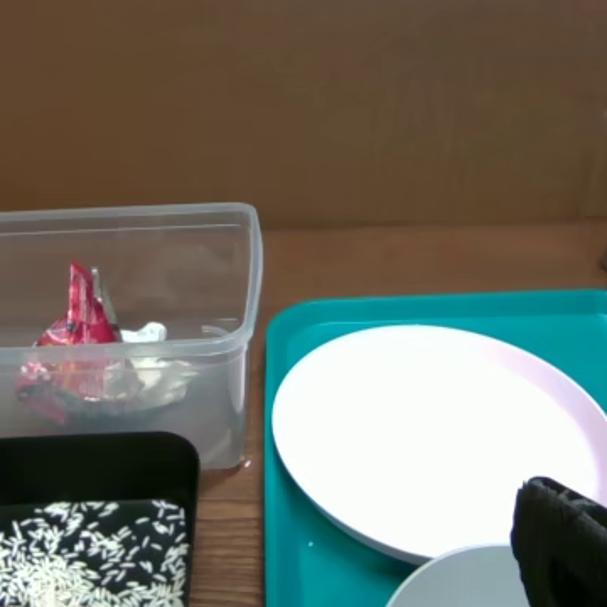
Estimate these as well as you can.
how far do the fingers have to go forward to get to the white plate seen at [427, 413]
20.5 cm
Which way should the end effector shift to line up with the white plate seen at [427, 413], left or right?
Right
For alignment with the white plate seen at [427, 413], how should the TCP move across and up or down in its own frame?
Right 10.7 cm / down 13.8 cm
